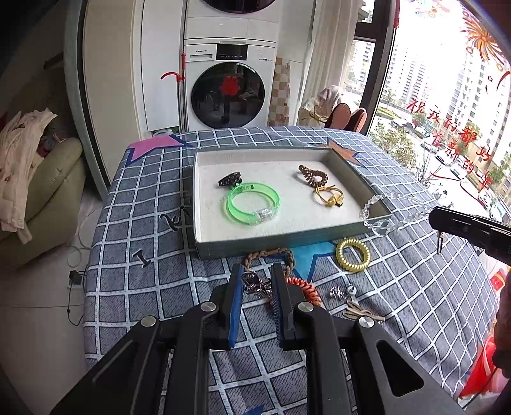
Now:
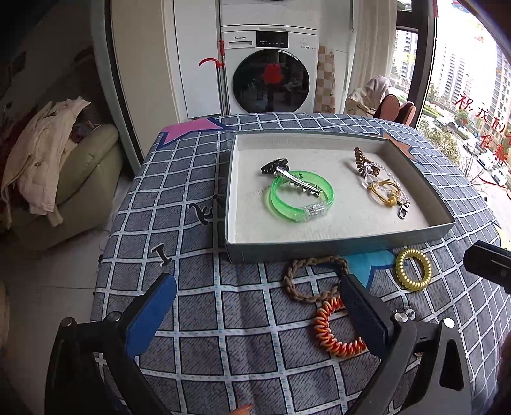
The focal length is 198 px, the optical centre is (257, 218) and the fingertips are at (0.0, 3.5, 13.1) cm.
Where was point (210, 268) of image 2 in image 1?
[183, 265]
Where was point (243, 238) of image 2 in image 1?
[208, 238]
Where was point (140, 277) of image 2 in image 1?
[125, 279]
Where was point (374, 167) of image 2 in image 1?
[317, 174]
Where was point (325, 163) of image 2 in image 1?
[274, 174]
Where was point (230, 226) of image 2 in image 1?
[197, 230]
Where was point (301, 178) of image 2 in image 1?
[252, 189]
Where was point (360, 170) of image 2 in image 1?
[304, 178]
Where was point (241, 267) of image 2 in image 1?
[208, 262]
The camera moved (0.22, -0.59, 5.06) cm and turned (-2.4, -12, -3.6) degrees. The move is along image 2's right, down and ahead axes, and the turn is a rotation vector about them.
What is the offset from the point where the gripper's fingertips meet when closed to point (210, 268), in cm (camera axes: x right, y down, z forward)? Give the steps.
Same point in image 1: (183, 265)
Lens distortion: small
With the camera's turn undone = (183, 265) rotated by (2.4, 12, 3.6) degrees = (225, 251)
Shift in y = 251 − 268 = -17 px
Pixels from centre = 251 − 218 = 33 px
Depth = (focal length × move down − pixels from centre × move ahead) / shift = (198 × (-0.59) − 33 × 5.06) / (-17) = (-116.82 − 166.98) / (-17) = -283.8 / (-17) = 16.7 cm
Right of the camera ≈ -4.2 cm
Down from the camera ≈ 4.5 cm
Offset = (right, down, depth) − fingertips = (-4.2, 4.5, 16.7) − (0.0, 3.5, 13.1) = (-4.2, 1.0, 3.6) cm
Would closing now pinch that exact spot? no
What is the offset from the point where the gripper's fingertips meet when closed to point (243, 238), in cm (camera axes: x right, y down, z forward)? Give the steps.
Same point in image 1: (208, 238)
Lens distortion: too large to triangulate
Estimated depth ≈ 19.9 cm
Right of the camera = (x − centre x) × depth / focal length = (243 − 257) × 19.9 / 198 = -1.4 cm
Down from the camera = (y − centre y) × depth / focal length = (238 − 218) × 19.9 / 198 = 2.0 cm
Offset = (right, down, depth) − fingertips = (-1.4, 2.0, 19.9) − (0.0, 3.5, 13.1) = (-1.4, -1.5, 6.8) cm
Would closing now pinch that exact spot? no
